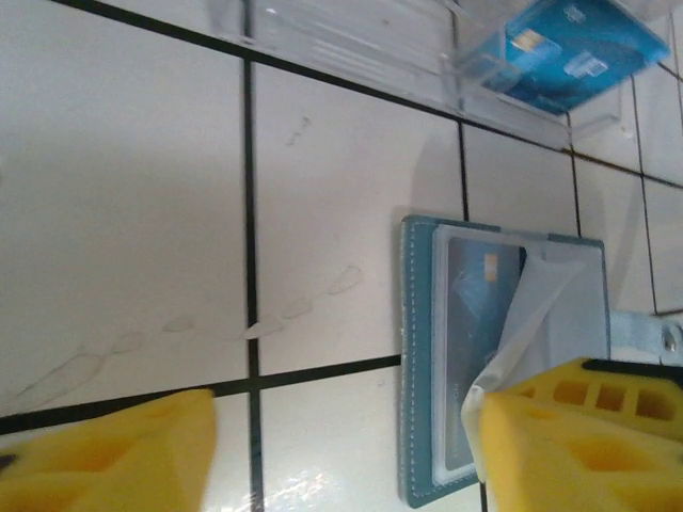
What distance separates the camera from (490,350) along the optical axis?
17.0cm

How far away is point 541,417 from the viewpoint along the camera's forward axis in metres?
0.078

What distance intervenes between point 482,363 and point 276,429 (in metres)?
0.087

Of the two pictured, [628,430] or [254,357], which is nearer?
[628,430]

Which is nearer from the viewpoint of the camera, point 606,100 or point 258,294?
point 258,294

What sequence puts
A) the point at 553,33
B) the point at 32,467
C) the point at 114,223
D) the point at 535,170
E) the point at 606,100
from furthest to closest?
the point at 606,100 → the point at 535,170 → the point at 553,33 → the point at 114,223 → the point at 32,467

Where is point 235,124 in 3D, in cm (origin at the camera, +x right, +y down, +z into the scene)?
(-3.1, -4.0, 12.5)

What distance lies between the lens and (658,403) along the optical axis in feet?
0.421

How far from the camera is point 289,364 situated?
0.128 m

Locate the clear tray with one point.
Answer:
(342, 43)

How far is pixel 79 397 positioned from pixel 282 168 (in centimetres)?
8.2

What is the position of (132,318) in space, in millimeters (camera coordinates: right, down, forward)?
(-52, 15, 105)

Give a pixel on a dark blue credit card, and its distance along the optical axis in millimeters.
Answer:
(474, 320), 166 millimeters

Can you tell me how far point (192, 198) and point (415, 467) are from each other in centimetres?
11.5

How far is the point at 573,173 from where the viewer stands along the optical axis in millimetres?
242

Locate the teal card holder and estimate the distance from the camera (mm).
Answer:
[417, 352], 150 mm

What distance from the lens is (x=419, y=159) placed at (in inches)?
6.64

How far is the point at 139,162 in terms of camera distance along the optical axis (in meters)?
0.109

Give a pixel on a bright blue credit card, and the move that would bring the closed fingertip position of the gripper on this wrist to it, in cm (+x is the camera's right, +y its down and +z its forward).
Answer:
(567, 52), offset (9.6, -12.3, 8.6)

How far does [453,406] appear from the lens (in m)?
0.156
